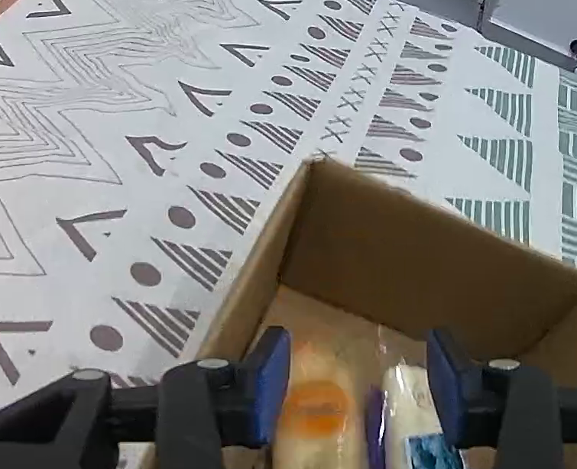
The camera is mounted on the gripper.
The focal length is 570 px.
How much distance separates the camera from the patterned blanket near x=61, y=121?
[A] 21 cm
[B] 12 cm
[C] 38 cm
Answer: C
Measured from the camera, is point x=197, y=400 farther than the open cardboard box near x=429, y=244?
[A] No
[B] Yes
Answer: A
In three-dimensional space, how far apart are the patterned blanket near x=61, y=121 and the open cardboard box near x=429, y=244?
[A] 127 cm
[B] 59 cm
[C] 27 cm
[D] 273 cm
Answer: C
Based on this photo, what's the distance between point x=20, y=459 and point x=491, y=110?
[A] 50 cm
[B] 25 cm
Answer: A
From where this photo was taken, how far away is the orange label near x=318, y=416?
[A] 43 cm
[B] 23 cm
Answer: B
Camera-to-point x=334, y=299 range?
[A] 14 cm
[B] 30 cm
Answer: B
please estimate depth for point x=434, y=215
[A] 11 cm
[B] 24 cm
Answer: B
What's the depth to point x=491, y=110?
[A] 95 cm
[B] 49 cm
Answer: B
